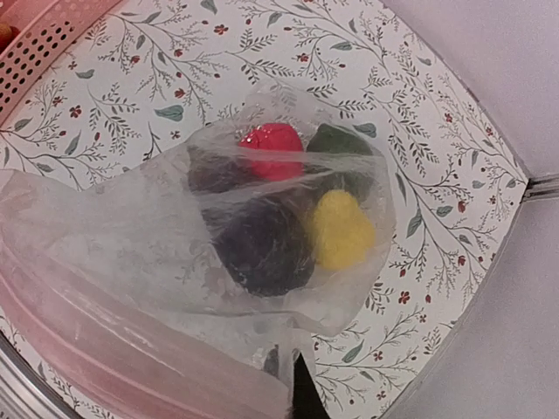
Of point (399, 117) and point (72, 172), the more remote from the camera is point (399, 117).
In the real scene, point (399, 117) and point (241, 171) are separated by 21.2 cm, point to point.
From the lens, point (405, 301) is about 33.1 cm away.
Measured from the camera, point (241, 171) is 30.6 cm away.
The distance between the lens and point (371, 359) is 31.9 cm.
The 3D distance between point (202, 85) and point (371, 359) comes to 37.8 cm.
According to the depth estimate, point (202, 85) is 30.7 cm from the camera.
